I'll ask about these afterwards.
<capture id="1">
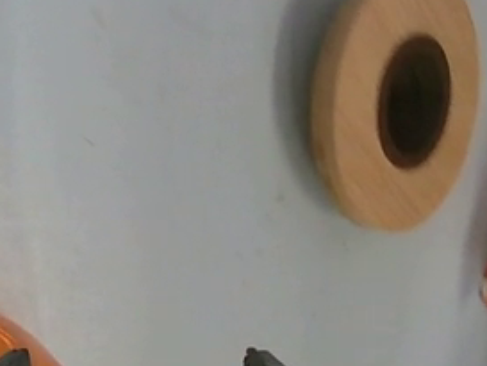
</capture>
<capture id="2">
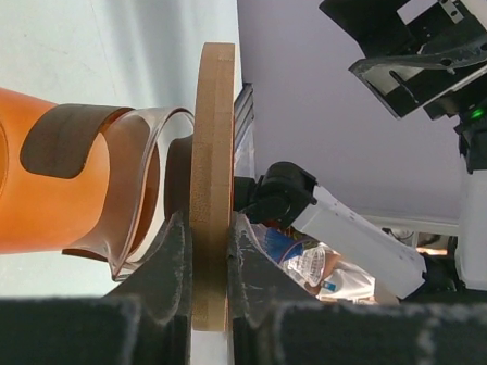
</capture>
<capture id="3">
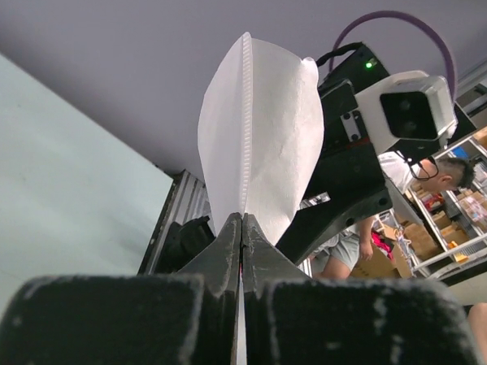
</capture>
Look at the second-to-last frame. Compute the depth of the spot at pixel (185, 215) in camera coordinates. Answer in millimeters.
136

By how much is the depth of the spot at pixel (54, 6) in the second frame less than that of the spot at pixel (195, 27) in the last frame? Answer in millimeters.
441

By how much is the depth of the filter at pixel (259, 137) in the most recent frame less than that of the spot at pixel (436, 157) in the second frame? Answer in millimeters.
710

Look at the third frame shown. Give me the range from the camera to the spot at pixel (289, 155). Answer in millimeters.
168

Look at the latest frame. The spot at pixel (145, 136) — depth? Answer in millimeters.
897

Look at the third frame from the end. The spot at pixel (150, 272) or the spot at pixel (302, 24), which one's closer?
spot at pixel (150, 272)

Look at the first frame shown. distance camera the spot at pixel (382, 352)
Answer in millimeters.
402

